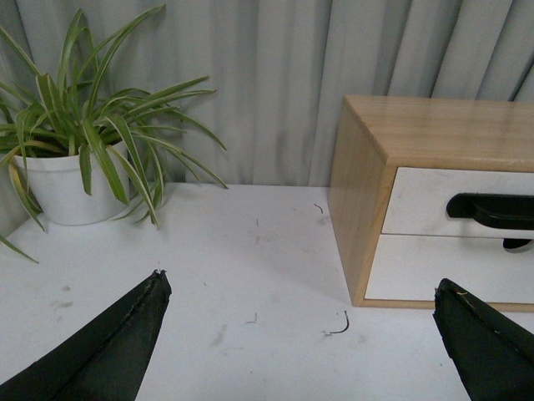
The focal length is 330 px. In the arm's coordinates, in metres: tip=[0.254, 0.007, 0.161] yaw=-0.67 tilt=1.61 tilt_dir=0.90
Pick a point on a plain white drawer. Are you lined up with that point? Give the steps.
Plain white drawer: pixel (421, 192)
Going straight down, the gripper lands: below the image
Offset right in the image ≈ 0.152 m
Offset up in the image ≈ 0.221 m
Image right, in the arm's axes = (cos(yaw), sin(yaw)) = (cos(-0.67), sin(-0.67)) = (0.784, -0.621)
Image up, in the arm's axes = (-sin(yaw), cos(yaw)) = (0.621, 0.784)
Move = offset right × image right + offset up × image up = 0.152 × (0.784, -0.621) + 0.221 × (0.621, 0.784) = (0.256, 0.079) m
Target = tip + move = (0.254, 0.007) + (0.256, 0.079) = (0.510, 0.086) m
Length of the move = √(0.256² + 0.079²) = 0.268 m
Lined up (within 0.02 m)? 0.268 ≥ 0.02, so no
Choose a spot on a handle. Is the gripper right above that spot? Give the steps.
Handle: pixel (511, 212)
Going straight down, the gripper lands: below the image
Offset right in the image ≈ 0.236 m
Offset up in the image ≈ 0.202 m
Image right, in the arm's axes = (cos(yaw), sin(yaw)) = (cos(-0.67), sin(-0.67)) = (0.784, -0.621)
Image up, in the arm's axes = (-sin(yaw), cos(yaw)) = (0.621, 0.784)
Move = offset right × image right + offset up × image up = 0.236 × (0.784, -0.621) + 0.202 × (0.621, 0.784) = (0.310, 0.012) m
Target = tip + move = (0.254, 0.007) + (0.310, 0.012) = (0.564, 0.019) m
Length of the move = √(0.310² + 0.012²) = 0.310 m
Lined up (within 0.02 m)? 0.310 ≥ 0.02, so no
